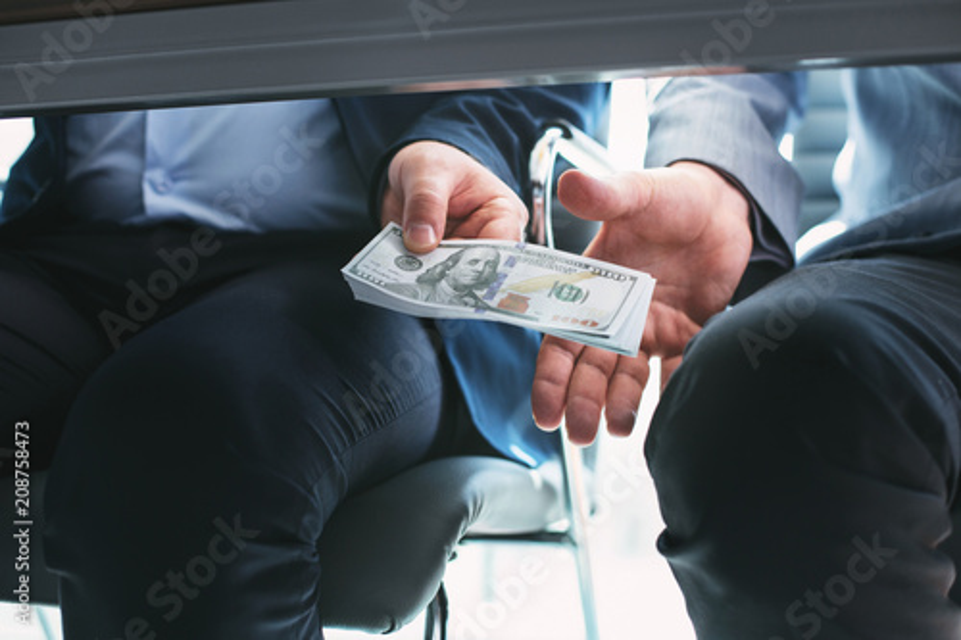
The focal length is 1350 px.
Prompt: What depth does the camera see the hundred dollar bill at pixel (508, 287) at?
Response: roughly 68.6 cm

Prompt: Please estimate how far the hundred dollar bill at pixel (508, 287) lies from the spot at (216, 10).
Response: roughly 21.4 cm

Prompt: how far away is the spot at (216, 10) from the camera in this shot
Response: roughly 54.9 cm

Prompt: Tell me how far it is between the spot at (846, 344) and the spot at (285, 491).
Response: roughly 24.2 cm

Prompt: Distance of the spot at (285, 491) from the lens?
Response: roughly 58.0 cm

Prompt: Could you estimate how far the spot at (337, 62) is from the camera?
Response: roughly 55.0 cm

